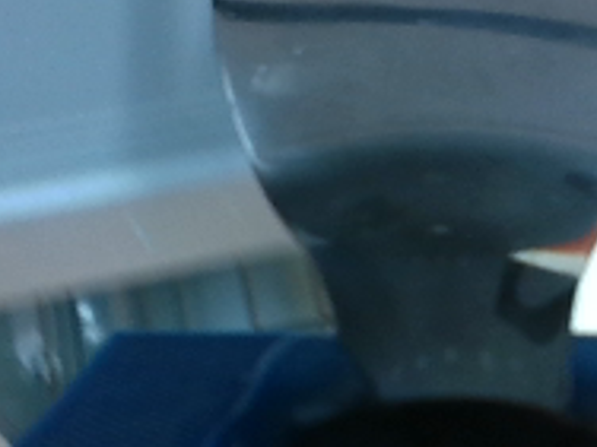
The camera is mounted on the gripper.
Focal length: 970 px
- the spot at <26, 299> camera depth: 6.4 in
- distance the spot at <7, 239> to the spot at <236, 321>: 4.4 in
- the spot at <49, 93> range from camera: 6.0 in
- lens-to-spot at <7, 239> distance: 6.0 in
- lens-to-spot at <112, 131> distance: 5.9 in
